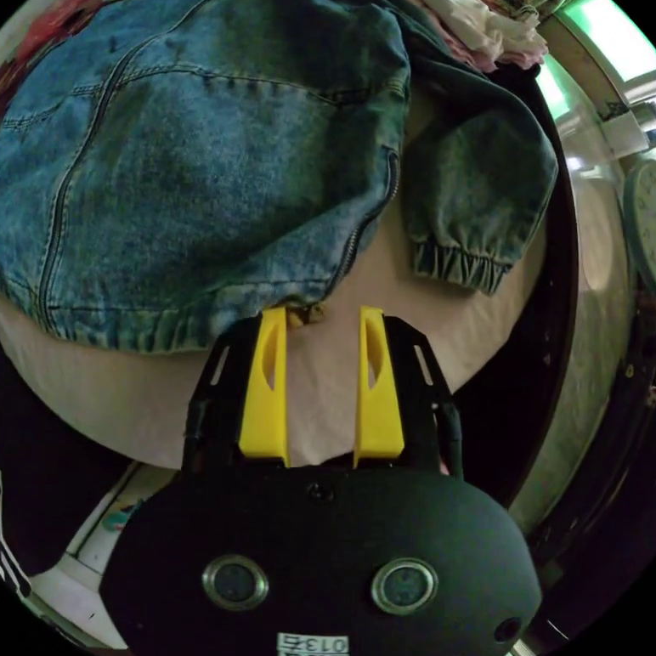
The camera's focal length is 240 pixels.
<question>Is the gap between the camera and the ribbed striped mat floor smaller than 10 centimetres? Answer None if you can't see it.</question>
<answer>None</answer>
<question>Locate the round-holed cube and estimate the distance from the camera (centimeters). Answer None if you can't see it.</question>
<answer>None</answer>
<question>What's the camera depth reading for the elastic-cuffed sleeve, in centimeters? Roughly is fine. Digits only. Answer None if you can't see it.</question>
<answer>16</answer>
